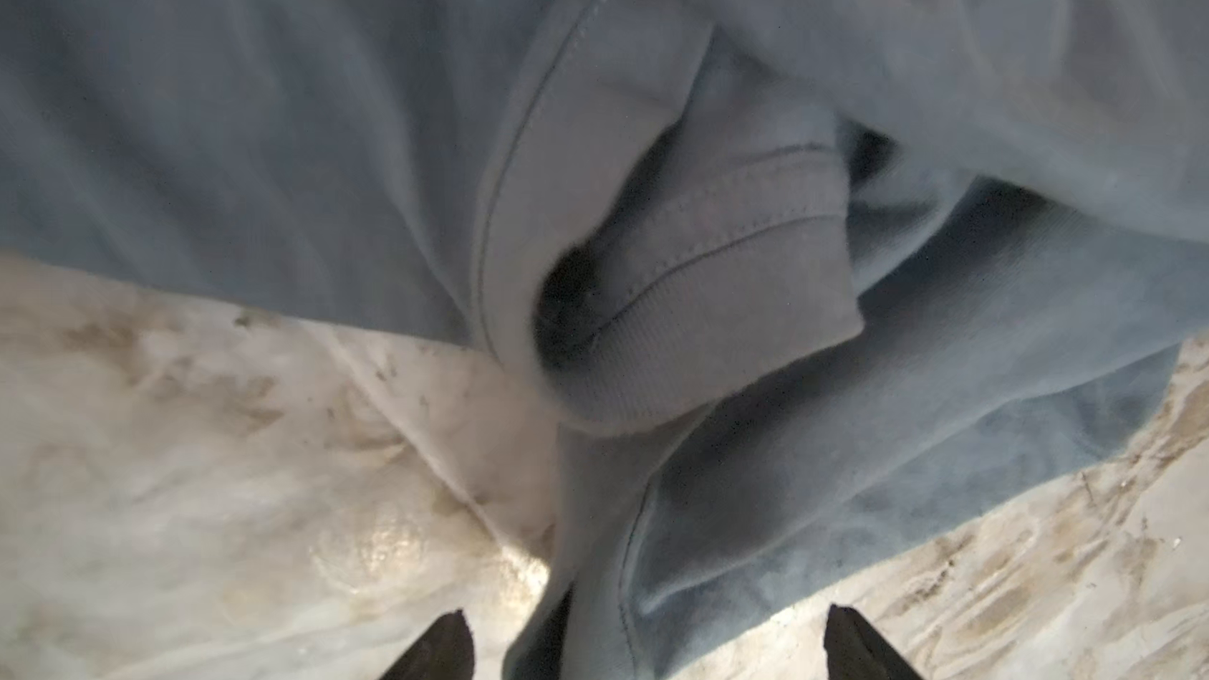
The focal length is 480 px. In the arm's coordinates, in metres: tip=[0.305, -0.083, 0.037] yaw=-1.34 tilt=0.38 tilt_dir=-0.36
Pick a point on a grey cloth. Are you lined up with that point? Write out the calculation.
Grey cloth: at (838, 102)
Going straight down, the gripper lands at: (628, 588)
Error right in the image ~ 0.035 m
Error up in the image ~ 0.095 m
Image right, in the arm's axes = (cos(yaw), sin(yaw)) = (cos(-1.34), sin(-1.34)) = (0.229, -0.973)
Image up, in the arm's axes = (-sin(yaw), cos(yaw)) = (0.973, 0.229)
Move = error right * image right + error up * image up = 0.035 * (0.229, -0.973) + 0.095 * (0.973, 0.229) = (0.100, -0.012) m
New position = tip + move = (0.305, -0.083) + (0.100, -0.012) = (0.405, -0.095) m
Length of the move = sqrt(0.100**2 + (-0.012)**2) = 0.101 m
Lined up (within 0.02 m)? 0.101 >= 0.02, so no
